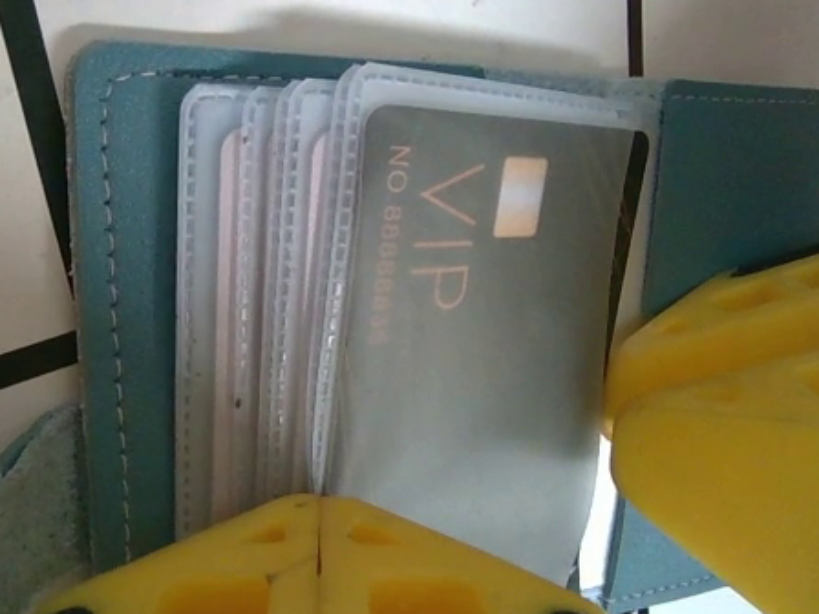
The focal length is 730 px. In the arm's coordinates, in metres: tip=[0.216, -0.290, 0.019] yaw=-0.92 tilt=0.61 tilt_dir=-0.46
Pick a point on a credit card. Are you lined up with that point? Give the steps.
Credit card: pixel (476, 302)
Going straight down, the gripper lands at: (271, 493)
Offset right in the image ≈ 0.025 m
Offset up in the image ≈ 0.028 m
Image right, in the arm's axes = (cos(yaw), sin(yaw)) = (cos(-0.92), sin(-0.92)) = (0.606, -0.796)
Image up, in the arm's axes = (-sin(yaw), cos(yaw)) = (0.796, 0.606)
Move = offset right * image right + offset up * image up = 0.025 * (0.606, -0.796) + 0.028 * (0.796, 0.606) = (0.037, -0.003) m
Target = tip + move = (0.216, -0.290) + (0.037, -0.003) = (0.253, -0.293) m
Distance to move = sqrt(0.037^2 + (-0.003)^2) = 0.037 m
Lined up (within 0.02 m)? 0.037 >= 0.02, so no
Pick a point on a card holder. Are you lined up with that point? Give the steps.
Card holder: pixel (768, 174)
Going straight down, the gripper lands at: (271, 493)
Offset right in the image ≈ 0.102 m
Offset up in the image ≈ 0.043 m
Image right, in the arm's axes = (cos(yaw), sin(yaw)) = (cos(-0.92), sin(-0.92)) = (0.606, -0.796)
Image up, in the arm's axes = (-sin(yaw), cos(yaw)) = (0.796, 0.606)
Move = offset right * image right + offset up * image up = 0.102 * (0.606, -0.796) + 0.043 * (0.796, 0.606) = (0.096, -0.055) m
Target = tip + move = (0.216, -0.290) + (0.096, -0.055) = (0.312, -0.345) m
Distance to move = sqrt(0.096^2 + (-0.055)^2) = 0.111 m
Lined up (within 0.02 m)? 0.111 >= 0.02, so no
